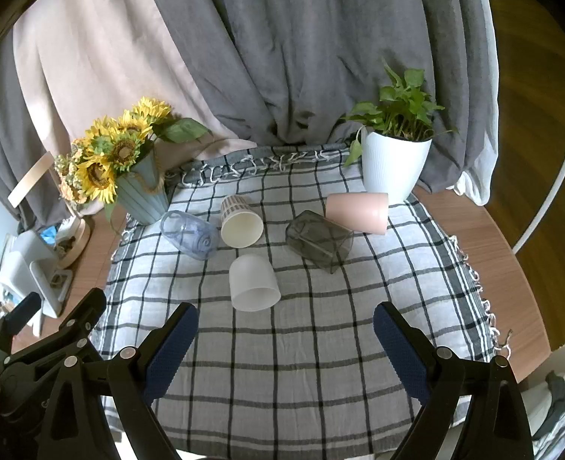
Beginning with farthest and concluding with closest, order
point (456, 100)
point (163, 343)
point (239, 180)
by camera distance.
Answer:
point (239, 180) > point (456, 100) > point (163, 343)

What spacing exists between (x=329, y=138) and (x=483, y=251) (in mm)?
446

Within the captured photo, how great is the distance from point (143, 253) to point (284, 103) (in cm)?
45.5

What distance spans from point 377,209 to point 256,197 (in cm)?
26.5

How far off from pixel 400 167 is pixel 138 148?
459 millimetres

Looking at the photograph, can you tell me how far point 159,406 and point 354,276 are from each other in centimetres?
36.9

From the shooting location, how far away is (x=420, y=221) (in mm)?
400

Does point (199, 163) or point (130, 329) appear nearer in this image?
point (130, 329)

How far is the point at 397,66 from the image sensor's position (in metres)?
0.346

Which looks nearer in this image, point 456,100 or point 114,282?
point 456,100

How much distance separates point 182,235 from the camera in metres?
0.438

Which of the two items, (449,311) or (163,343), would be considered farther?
(449,311)

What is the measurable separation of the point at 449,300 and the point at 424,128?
0.308m

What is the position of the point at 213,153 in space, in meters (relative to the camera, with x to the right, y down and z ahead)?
(-0.184, -0.206, 0.580)

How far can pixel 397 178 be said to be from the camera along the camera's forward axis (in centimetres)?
39.1

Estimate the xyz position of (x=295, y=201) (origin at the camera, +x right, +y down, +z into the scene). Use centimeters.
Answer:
(2.7, -5.8, 47.9)

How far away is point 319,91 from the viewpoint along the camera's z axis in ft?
1.324

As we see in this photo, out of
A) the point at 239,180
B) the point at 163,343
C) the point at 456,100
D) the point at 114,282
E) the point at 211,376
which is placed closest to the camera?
the point at 163,343

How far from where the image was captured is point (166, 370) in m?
0.071

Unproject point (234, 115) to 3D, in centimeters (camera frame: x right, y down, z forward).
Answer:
(-12.5, -29.6, 54.0)

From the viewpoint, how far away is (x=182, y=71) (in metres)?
0.430

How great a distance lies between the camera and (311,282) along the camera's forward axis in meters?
0.350

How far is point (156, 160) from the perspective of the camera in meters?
0.432
